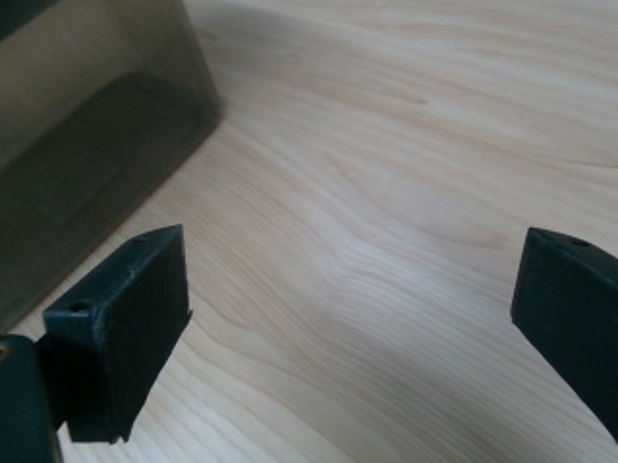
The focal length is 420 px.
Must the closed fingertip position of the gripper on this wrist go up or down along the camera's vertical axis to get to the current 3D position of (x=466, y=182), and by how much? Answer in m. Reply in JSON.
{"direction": "up", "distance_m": 0.030}

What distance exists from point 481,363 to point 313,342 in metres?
0.07

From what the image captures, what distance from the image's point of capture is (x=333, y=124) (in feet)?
0.78

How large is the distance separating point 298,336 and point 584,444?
0.10m

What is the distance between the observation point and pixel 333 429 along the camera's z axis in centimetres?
15.4

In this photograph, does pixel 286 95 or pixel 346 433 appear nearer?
pixel 346 433

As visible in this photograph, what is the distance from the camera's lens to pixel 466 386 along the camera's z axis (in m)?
0.15

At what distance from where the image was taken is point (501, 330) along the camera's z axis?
159 millimetres

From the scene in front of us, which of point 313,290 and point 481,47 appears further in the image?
point 481,47

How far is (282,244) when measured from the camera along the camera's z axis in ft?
0.67

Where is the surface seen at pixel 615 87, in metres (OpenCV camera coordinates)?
(0.152, -0.072, 0.208)

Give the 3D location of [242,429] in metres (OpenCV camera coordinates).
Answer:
(-0.026, 0.076, 0.161)

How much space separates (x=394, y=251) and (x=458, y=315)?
38 millimetres

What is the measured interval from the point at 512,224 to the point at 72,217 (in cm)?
21.9

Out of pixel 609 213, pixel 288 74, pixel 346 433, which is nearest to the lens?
pixel 346 433

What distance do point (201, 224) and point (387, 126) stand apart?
11.3 cm

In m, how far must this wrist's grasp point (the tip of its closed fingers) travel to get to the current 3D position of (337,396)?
0.07

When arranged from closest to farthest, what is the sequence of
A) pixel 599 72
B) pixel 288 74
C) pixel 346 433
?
pixel 346 433 → pixel 599 72 → pixel 288 74

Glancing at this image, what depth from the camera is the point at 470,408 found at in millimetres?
147

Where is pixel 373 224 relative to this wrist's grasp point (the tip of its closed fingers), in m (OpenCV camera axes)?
(0.022, -0.010, 0.085)

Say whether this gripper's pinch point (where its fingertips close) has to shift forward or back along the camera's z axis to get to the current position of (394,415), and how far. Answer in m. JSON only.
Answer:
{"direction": "forward", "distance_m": 0.039}

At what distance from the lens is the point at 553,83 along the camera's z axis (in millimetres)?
218

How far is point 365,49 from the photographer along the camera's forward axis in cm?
26.9

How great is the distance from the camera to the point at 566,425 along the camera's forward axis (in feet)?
0.45

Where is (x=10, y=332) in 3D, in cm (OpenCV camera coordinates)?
(-15.2, 5.2, 21.2)

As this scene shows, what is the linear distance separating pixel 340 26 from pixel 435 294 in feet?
0.68

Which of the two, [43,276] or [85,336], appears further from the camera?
[43,276]
